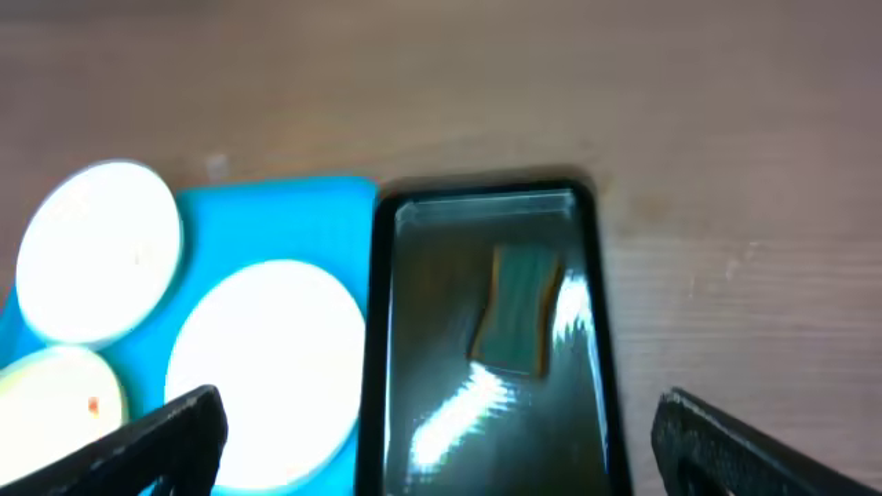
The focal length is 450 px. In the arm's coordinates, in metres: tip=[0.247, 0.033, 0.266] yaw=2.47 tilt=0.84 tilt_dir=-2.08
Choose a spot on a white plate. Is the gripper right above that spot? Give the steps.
White plate: pixel (270, 339)
Spot straight below the gripper: (501, 428)
Gap right in the picture ≈ -0.200 m
Gap up in the picture ≈ 0.073 m
Picture right, in the arm's axes = (cos(yaw), sin(yaw)) = (cos(2.47), sin(2.47)) = (-0.783, 0.622)
Picture up, in the arm's axes = (-sin(yaw), cos(yaw)) = (-0.622, -0.783)
Move = gap right × picture right + gap up × picture up = -0.200 × (-0.783, 0.622) + 0.073 × (-0.622, -0.783) = (0.111, -0.182) m
New position = tip + move = (0.247, 0.033) + (0.111, -0.182) = (0.358, -0.149) m
Distance to move = √(0.111² + (-0.182)²) = 0.213 m
Lined up (within 0.02 m)? 0.213 ≥ 0.02, so no
